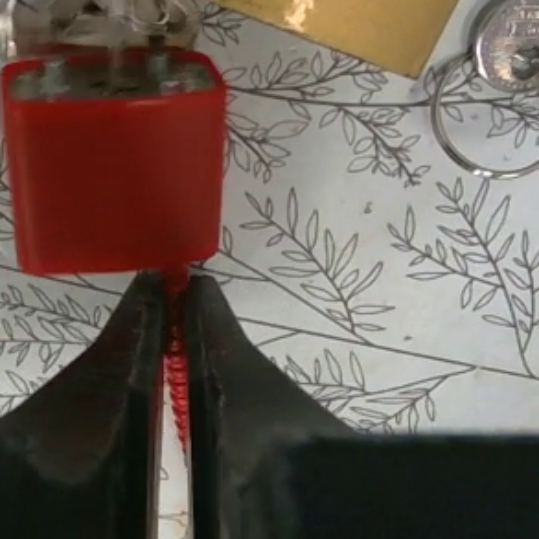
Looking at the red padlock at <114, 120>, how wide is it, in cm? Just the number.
3.2
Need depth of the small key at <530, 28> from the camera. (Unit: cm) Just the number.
13.6
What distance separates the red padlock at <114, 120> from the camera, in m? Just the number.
0.115
